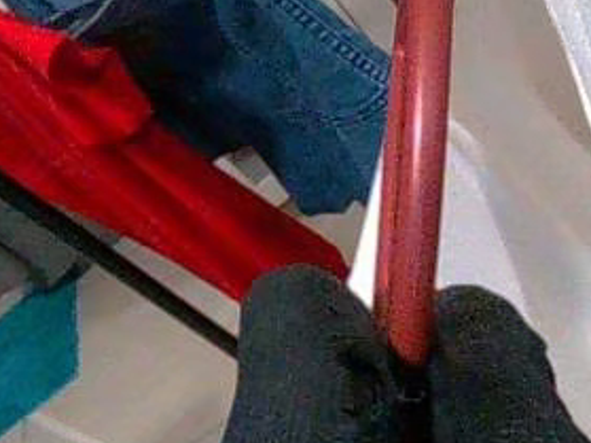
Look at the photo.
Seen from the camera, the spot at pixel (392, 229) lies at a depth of 8.4cm.
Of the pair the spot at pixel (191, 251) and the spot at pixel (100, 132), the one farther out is the spot at pixel (191, 251).
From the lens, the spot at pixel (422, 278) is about 8.2cm away.
